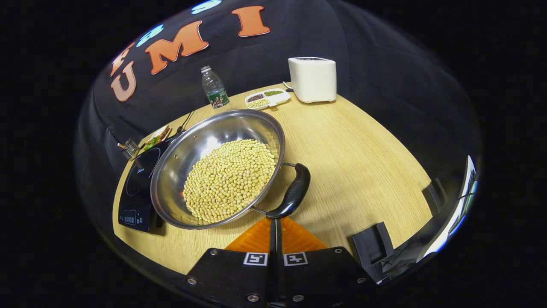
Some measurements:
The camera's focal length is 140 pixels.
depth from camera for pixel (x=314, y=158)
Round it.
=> Somewhere near 24 cm.
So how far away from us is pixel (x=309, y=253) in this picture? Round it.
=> Its depth is about 6 cm.
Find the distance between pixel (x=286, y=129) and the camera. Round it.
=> 32 cm.
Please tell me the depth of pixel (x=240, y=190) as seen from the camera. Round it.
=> It's about 21 cm away.
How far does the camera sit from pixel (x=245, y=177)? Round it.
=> It's 22 cm away.
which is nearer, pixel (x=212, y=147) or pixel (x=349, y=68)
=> Pixel (x=212, y=147) is closest.
